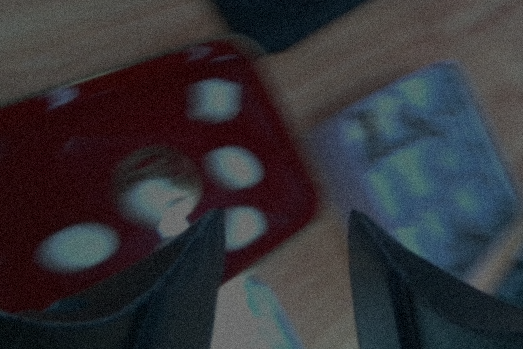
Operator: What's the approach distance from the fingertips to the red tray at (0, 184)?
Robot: 7.5 cm.
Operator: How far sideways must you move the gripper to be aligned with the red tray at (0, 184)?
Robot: 17.0 cm to the left.
